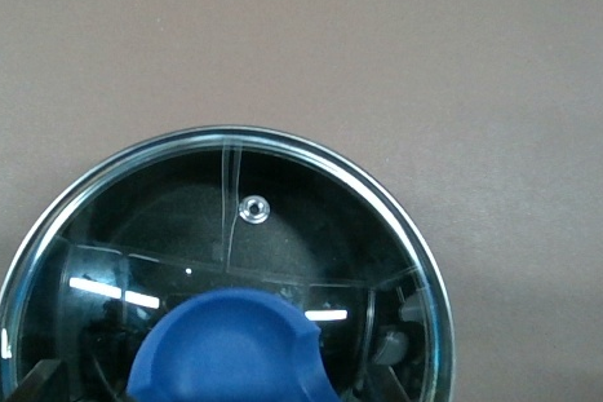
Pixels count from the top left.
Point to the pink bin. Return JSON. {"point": null}
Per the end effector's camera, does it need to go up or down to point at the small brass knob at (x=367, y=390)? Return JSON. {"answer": null}
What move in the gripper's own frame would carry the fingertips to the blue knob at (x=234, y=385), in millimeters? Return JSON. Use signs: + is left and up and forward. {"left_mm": -7, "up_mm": 16, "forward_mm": -30}
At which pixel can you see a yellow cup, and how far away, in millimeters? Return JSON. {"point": null, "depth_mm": null}
